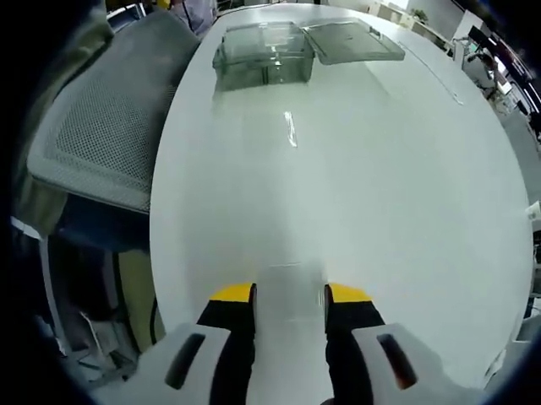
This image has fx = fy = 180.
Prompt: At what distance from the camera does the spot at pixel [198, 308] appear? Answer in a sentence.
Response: It's roughly 119 millimetres from the lens.

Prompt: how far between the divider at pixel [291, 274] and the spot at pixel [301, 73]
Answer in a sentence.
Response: That's roughly 214 millimetres.

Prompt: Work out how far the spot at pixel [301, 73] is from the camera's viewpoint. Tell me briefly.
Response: Close to 168 millimetres.

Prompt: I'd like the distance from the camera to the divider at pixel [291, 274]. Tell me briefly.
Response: Roughly 129 millimetres.

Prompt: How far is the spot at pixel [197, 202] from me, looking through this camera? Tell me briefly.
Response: Looks like 143 millimetres.

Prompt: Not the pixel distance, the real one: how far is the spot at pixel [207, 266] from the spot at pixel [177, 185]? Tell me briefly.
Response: 82 millimetres or so.

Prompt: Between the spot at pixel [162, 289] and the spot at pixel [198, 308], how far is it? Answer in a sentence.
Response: My estimate is 40 millimetres.

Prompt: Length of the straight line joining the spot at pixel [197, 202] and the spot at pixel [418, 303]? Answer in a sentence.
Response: That's roughly 230 millimetres.

